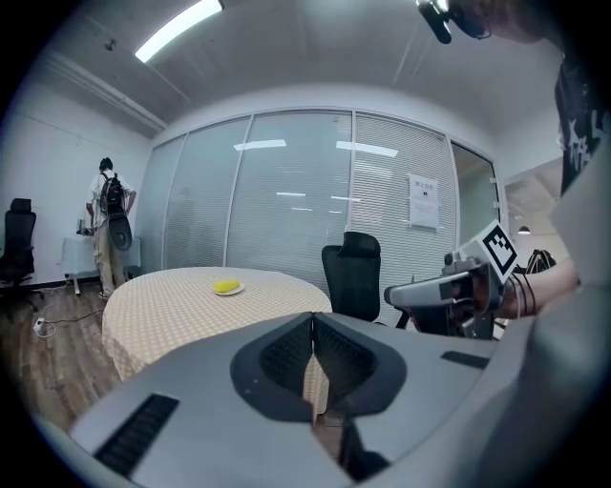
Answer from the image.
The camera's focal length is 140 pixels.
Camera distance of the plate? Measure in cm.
approx. 62.9 cm
